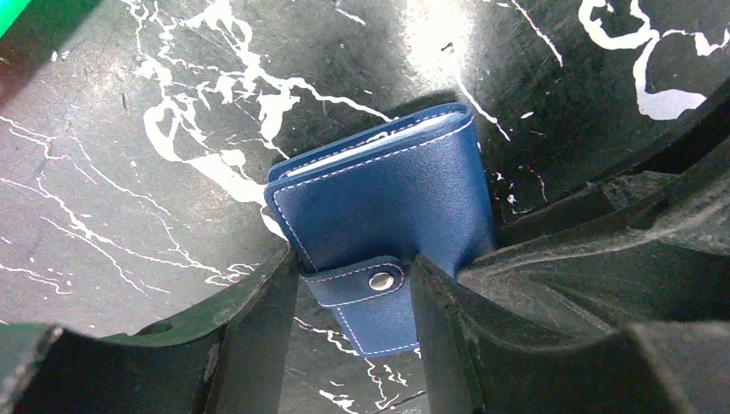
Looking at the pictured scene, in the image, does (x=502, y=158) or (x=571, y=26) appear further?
(x=502, y=158)

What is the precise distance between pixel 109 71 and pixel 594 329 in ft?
0.542

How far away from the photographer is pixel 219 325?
0.239 feet

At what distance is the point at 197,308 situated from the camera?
0.087 m

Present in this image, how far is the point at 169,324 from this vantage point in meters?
0.073

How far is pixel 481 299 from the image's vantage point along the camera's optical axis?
0.096m

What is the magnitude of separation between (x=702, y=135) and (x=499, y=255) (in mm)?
64

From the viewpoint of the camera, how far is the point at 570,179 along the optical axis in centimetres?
15.5

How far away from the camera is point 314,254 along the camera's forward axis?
14.1 cm

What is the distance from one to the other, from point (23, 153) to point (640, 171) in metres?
0.204

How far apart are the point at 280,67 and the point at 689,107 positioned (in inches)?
5.90

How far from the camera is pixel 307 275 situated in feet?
0.479

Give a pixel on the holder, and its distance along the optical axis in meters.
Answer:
(388,200), 0.130 meters

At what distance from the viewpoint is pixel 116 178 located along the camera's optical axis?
136 millimetres

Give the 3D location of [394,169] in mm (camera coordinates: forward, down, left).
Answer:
(124, -12, -10)

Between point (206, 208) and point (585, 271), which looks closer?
point (585, 271)

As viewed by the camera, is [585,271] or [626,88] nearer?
[585,271]

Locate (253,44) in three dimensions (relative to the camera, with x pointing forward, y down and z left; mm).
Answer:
(116, -50, 34)
